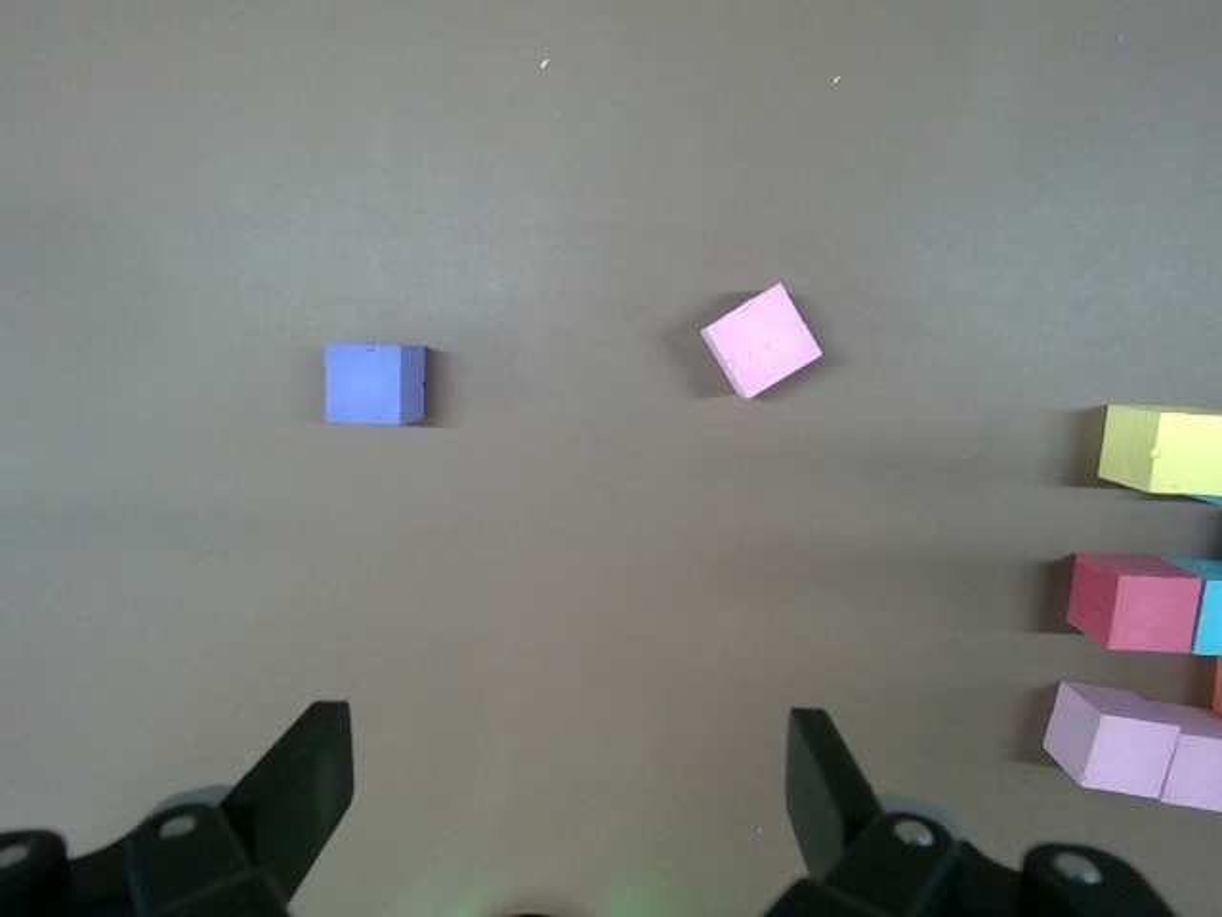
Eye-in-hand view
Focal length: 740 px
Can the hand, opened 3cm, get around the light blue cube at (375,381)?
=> no
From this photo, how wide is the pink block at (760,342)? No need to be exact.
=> 6cm
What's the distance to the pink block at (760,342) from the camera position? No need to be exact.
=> 53cm
